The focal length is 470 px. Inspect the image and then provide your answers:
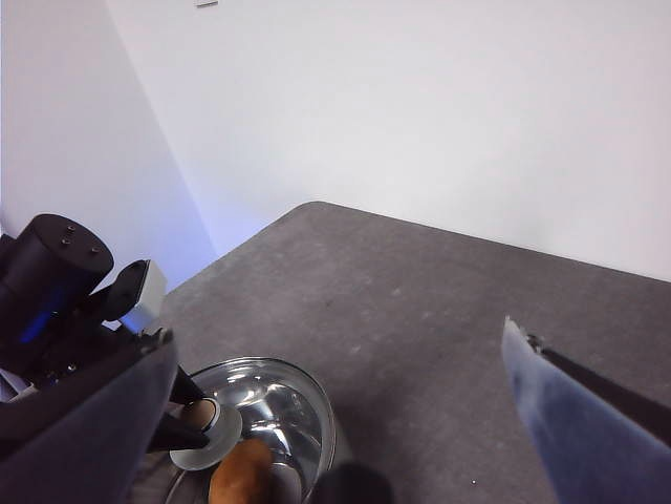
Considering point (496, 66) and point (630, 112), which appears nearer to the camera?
point (630, 112)

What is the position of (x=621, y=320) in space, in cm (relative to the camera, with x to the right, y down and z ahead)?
(38.3, 9.7, 65.7)

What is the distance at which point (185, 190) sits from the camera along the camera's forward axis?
1.606 m

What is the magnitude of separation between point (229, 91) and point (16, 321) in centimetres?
98.5

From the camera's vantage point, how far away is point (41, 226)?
31.1 centimetres

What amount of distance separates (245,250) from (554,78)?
2.243 ft

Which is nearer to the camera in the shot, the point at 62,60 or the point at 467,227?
the point at 467,227

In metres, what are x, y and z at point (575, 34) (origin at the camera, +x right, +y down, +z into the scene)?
(0.302, -0.283, 0.621)

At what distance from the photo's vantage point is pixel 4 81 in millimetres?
1184

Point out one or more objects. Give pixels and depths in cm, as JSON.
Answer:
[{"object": "potato", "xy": [243, 473], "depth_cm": 47.9}]

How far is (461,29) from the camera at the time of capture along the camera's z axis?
0.721 m

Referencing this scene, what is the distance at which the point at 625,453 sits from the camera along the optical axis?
83 millimetres

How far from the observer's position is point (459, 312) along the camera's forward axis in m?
0.741

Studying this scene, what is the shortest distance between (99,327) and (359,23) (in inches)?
27.42

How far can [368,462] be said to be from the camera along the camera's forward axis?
56.6 centimetres

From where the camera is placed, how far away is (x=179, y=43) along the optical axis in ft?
4.002

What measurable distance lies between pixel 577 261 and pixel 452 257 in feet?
0.666

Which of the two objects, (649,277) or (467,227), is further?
(467,227)
